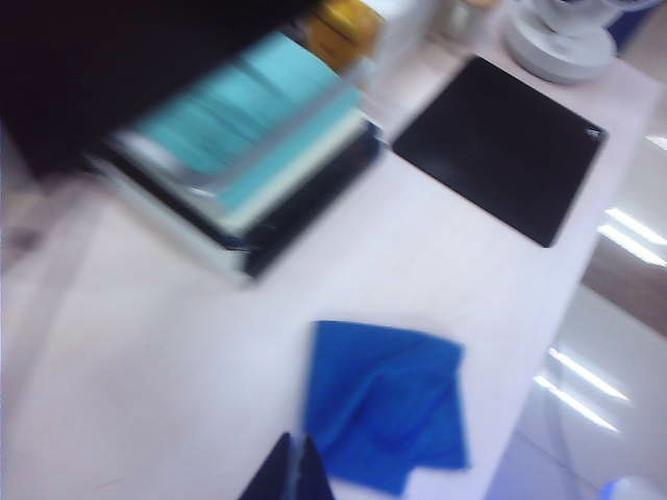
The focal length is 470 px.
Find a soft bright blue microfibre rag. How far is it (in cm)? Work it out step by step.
Pixel: (383, 405)
Endpoints: (306, 400), (462, 419)
Apparent size = sqrt((462 - 306)^2 + (419 - 400)^2) = 157 px
True size ≈ 16.8 cm
Depth = focal length * true size / apparent size = 470 * 16.8 / 157 = 50.3 cm
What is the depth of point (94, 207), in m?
0.551
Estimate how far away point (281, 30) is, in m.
0.466
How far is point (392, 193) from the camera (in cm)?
65.4
